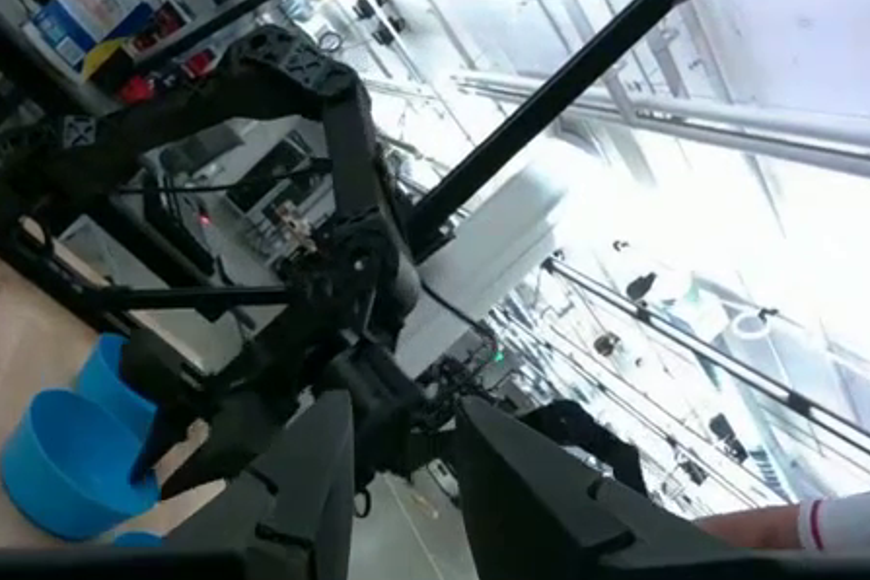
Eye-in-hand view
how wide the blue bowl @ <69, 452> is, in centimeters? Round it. Probably around 10 centimeters.
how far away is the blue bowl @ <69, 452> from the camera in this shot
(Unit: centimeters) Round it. It's roughly 44 centimeters from the lens.
